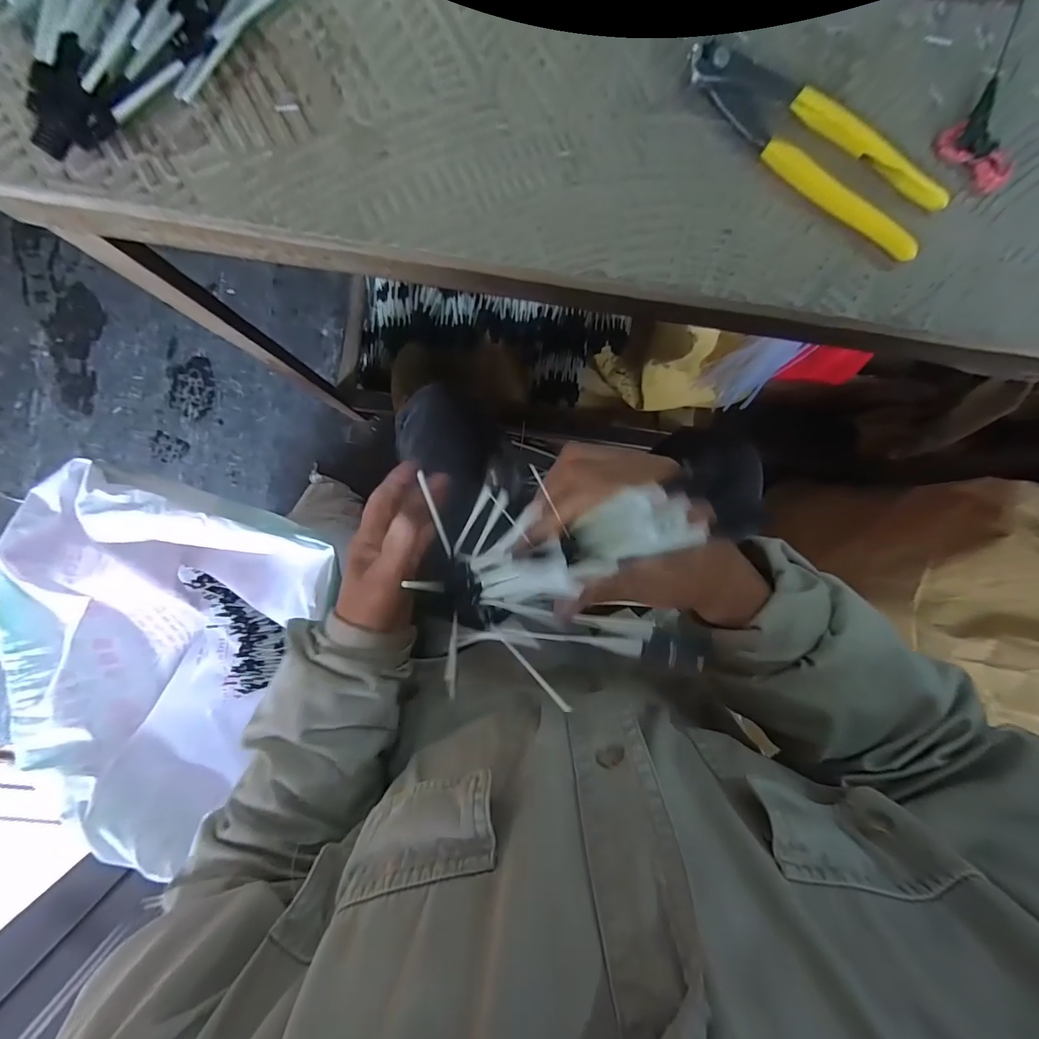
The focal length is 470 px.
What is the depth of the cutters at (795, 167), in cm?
26.6
